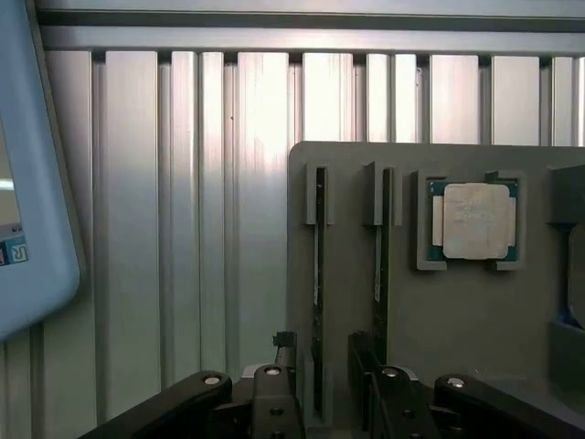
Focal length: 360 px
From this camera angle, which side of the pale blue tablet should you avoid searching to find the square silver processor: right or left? left
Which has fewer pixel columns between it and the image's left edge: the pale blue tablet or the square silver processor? the pale blue tablet
